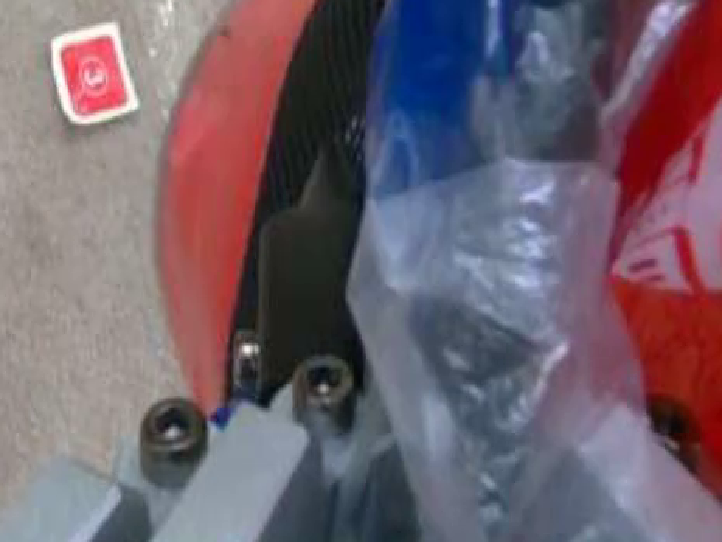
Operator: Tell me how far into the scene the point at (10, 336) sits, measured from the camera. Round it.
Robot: ~45 centimetres.
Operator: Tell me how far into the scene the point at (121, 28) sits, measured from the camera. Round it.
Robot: ~50 centimetres.
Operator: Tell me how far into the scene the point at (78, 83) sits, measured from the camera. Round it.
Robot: ~48 centimetres.
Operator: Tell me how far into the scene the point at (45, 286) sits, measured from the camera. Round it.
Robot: ~46 centimetres.
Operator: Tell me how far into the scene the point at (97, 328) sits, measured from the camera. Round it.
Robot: ~47 centimetres.
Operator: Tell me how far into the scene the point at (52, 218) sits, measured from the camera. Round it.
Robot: ~46 centimetres.
